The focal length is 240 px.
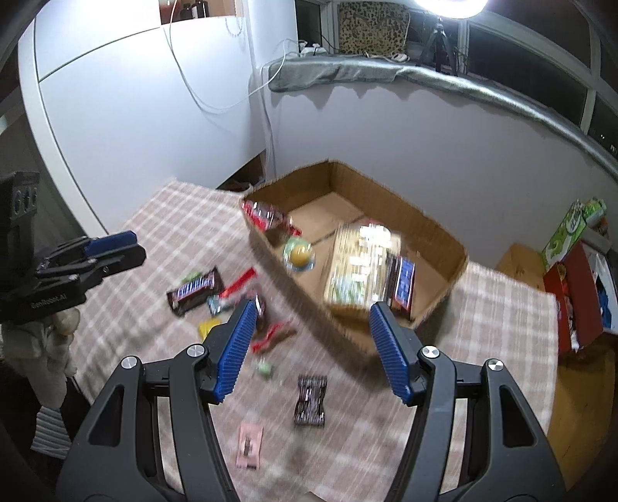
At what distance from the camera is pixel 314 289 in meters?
0.28

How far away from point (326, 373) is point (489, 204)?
2.276 ft

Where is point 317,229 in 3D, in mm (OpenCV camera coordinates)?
(10, -21, 341)

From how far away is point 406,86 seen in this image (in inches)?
19.06

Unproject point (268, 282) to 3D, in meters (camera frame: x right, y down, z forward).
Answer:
(-0.053, 0.048, 0.293)

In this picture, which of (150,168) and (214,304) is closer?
(214,304)

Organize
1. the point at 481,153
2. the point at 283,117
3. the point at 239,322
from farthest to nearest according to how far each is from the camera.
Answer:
1. the point at 283,117
2. the point at 481,153
3. the point at 239,322

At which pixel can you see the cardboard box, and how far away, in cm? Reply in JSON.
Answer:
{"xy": [440, 231], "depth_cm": 25.2}

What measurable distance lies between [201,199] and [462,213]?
736mm

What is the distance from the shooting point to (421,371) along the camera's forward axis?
0.07 metres

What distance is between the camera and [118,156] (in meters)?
0.36

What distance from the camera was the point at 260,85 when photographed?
64.7 centimetres

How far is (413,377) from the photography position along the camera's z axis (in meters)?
0.07

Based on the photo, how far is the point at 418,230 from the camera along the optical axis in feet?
0.92

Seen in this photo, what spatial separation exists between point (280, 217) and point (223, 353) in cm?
23.6

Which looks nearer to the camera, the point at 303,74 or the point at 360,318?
the point at 360,318

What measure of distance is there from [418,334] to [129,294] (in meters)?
0.40

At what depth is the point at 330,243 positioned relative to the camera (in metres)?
0.32
